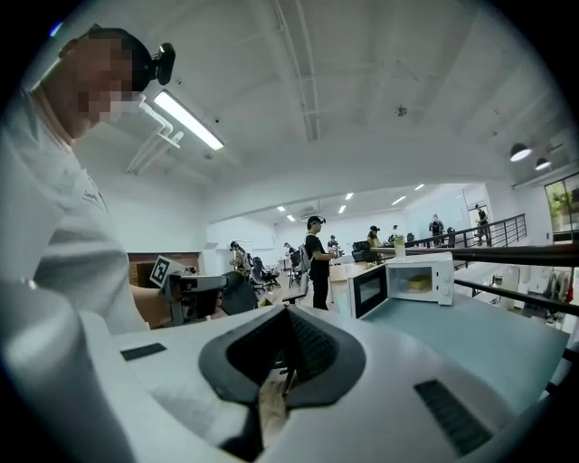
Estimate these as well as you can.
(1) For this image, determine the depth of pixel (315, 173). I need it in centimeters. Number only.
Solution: 248
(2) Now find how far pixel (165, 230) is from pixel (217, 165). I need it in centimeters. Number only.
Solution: 173
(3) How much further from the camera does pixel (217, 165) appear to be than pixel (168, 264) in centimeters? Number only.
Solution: 239
